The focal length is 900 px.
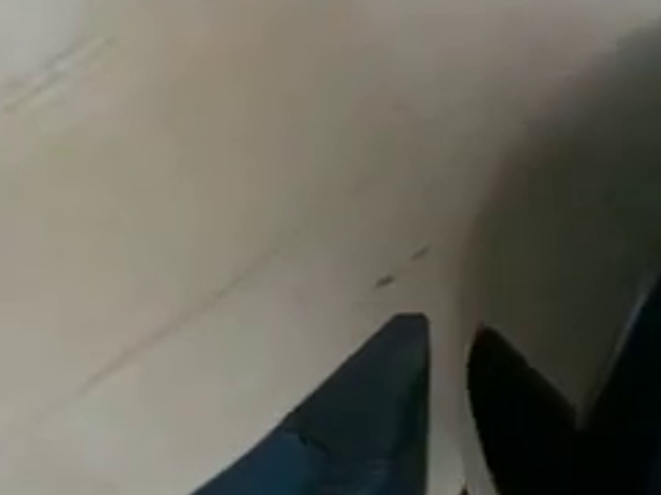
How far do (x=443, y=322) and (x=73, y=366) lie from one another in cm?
6.4

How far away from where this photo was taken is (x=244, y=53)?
145 millimetres

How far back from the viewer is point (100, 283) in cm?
15.2

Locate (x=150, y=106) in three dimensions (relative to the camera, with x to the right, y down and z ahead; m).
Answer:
(-0.028, -0.023, 0.145)

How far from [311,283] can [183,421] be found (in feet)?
0.108

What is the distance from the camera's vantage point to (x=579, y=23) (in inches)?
5.93

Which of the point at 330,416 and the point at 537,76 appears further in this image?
the point at 537,76

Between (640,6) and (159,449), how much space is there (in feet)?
0.376

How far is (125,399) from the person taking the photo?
6.24 inches

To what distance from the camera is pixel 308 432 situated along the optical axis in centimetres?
7.4

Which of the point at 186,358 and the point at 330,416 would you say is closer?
the point at 330,416

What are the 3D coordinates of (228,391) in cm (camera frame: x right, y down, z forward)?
(-1.7, 2.5, 16.1)

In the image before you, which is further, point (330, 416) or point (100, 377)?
point (100, 377)

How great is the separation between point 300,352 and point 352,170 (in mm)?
34

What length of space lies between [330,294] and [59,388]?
0.048 metres

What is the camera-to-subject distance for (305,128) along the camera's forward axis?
0.491ft

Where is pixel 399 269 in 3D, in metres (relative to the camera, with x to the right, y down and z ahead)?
(0.013, 0.004, 0.159)

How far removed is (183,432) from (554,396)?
8.6 cm

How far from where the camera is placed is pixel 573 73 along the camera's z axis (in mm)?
153

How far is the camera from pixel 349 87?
0.488ft

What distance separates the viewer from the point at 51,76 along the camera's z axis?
0.142 meters
